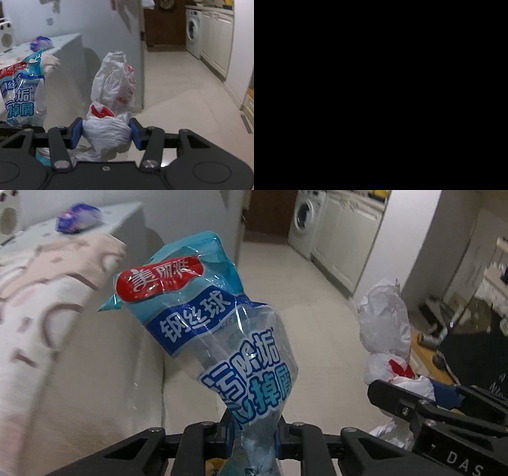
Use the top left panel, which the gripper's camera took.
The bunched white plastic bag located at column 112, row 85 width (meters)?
approx. 0.044 meters

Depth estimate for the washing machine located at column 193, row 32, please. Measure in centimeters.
approx. 217.8 centimeters

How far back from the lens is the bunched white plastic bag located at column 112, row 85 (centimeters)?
approx. 14.3 centimeters

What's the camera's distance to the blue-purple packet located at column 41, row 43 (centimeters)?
approx. 69.3 centimeters

